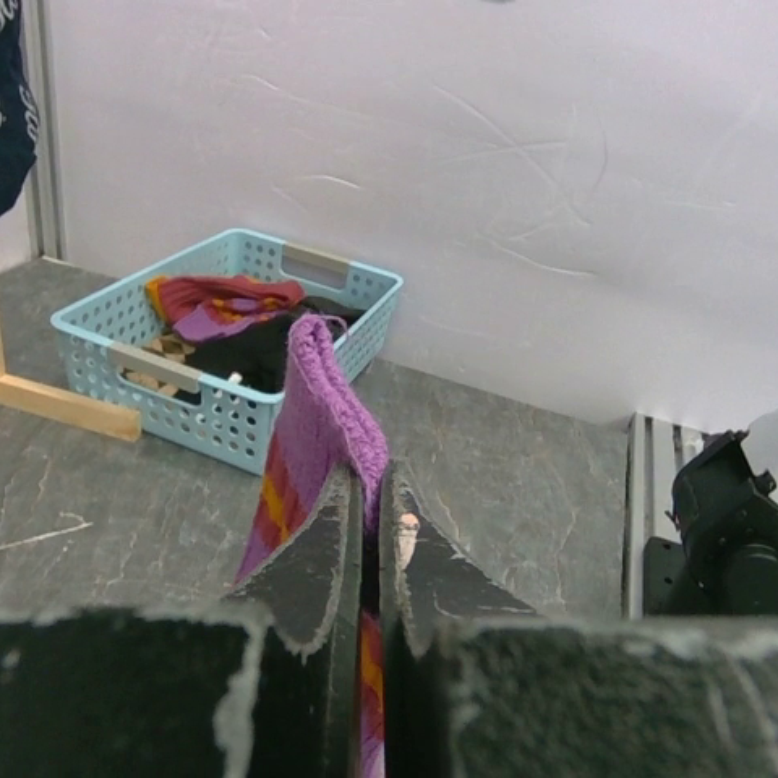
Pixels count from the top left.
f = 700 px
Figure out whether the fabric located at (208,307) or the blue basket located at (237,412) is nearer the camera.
The blue basket.
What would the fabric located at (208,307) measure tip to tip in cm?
About 13.2 cm.
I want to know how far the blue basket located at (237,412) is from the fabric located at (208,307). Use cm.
About 20.0 cm.
